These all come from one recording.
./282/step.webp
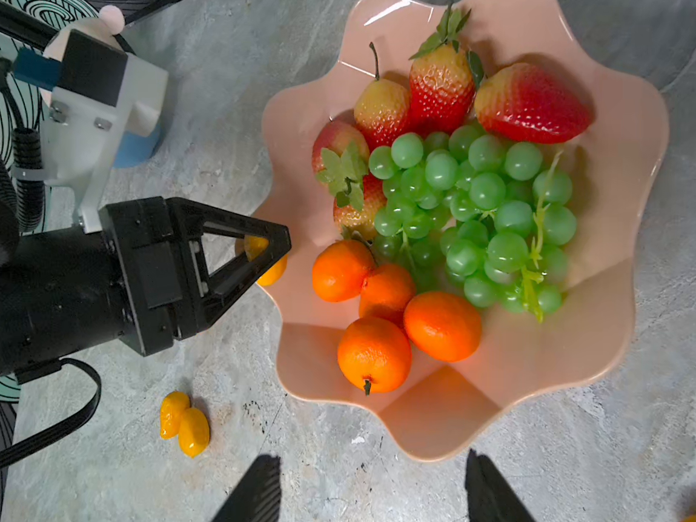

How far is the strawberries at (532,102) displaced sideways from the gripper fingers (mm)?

Right by 81 mm.

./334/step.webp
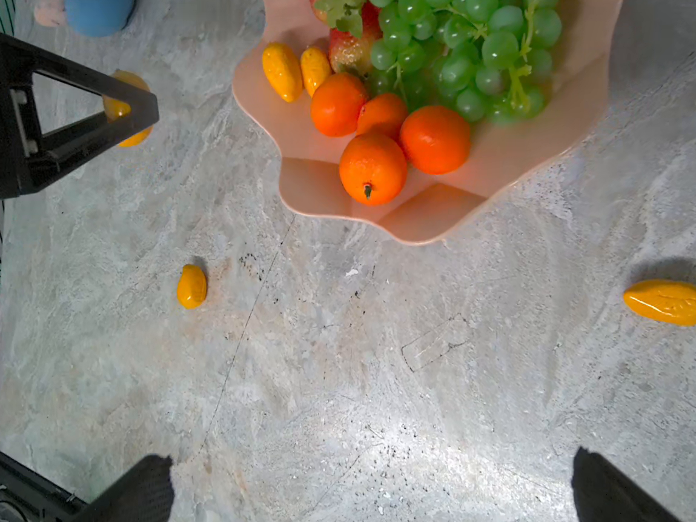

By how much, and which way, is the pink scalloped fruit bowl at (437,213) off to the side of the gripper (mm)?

Right by 43 mm.

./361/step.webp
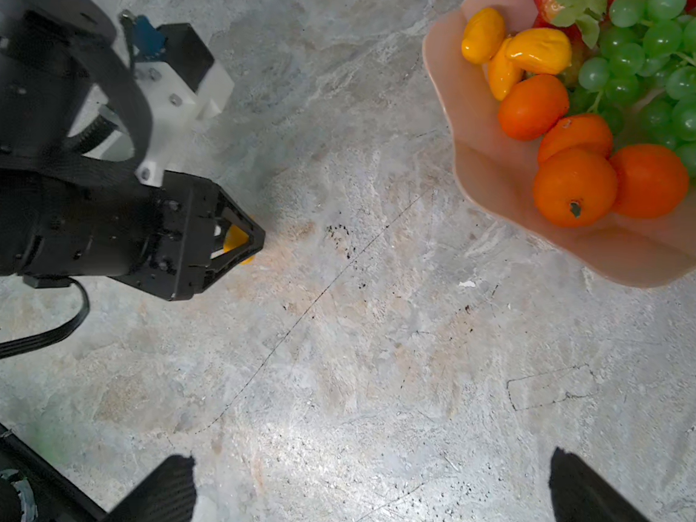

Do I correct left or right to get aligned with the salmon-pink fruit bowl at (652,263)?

Right.

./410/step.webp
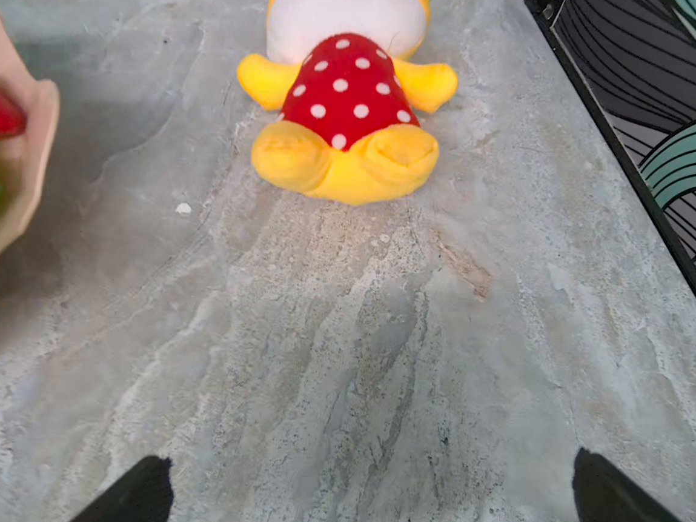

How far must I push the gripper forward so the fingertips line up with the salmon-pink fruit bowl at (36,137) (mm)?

126 mm.

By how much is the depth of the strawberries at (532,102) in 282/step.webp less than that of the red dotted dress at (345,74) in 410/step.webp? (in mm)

34 mm.

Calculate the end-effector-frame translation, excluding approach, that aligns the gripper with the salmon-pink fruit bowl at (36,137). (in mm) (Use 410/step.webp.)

Left by 148 mm, up by 44 mm.

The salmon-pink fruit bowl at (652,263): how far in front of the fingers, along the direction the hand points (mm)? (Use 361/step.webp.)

126 mm.

